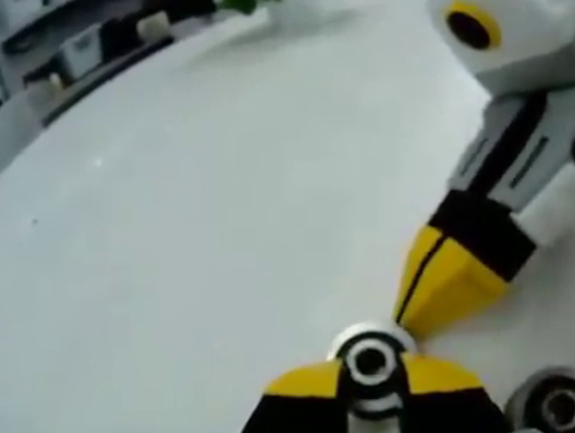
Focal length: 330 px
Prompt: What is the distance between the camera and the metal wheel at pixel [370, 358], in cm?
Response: 12.3 cm

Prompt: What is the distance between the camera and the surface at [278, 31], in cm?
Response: 67.4 cm

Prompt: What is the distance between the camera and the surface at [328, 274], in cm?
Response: 18.1 cm

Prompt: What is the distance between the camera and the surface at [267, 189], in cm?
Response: 25.0 cm

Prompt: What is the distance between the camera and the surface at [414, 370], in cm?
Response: 9.1 cm

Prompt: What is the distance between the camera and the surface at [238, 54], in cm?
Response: 59.3 cm

